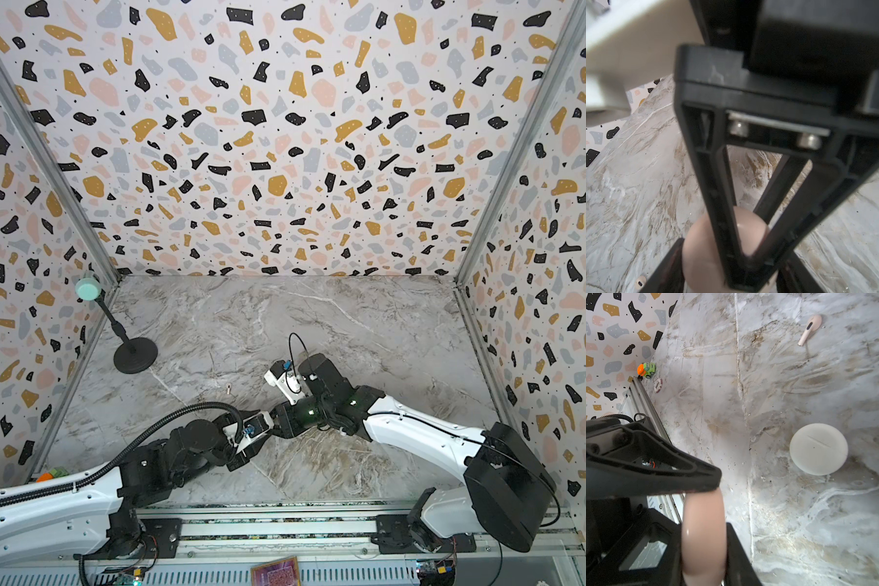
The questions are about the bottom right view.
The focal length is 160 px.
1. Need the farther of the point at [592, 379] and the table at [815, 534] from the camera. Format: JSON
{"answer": "point at [592, 379]"}
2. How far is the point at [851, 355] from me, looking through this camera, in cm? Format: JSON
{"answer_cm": 20}
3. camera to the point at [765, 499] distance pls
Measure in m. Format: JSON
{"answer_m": 0.22}
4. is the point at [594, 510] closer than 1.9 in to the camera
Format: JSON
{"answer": false}
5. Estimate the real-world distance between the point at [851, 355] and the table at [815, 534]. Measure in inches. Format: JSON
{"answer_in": 7}
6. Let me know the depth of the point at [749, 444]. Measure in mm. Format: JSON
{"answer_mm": 245}
